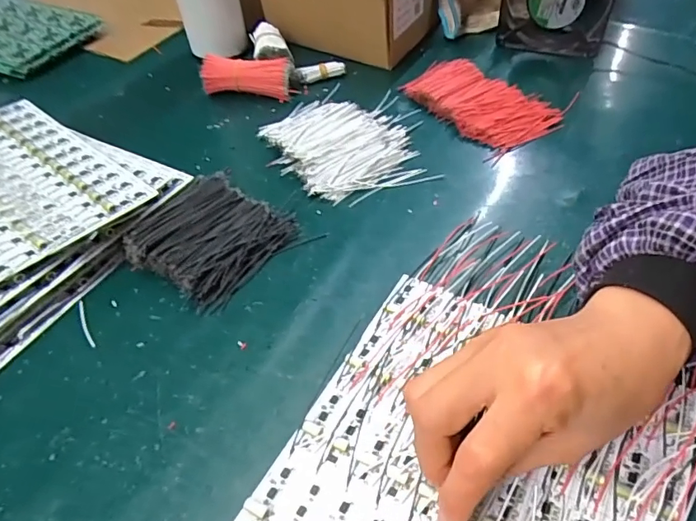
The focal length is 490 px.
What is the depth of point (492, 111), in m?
0.487
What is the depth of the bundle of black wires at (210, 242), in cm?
36.1
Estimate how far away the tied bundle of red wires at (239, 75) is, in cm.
49.6
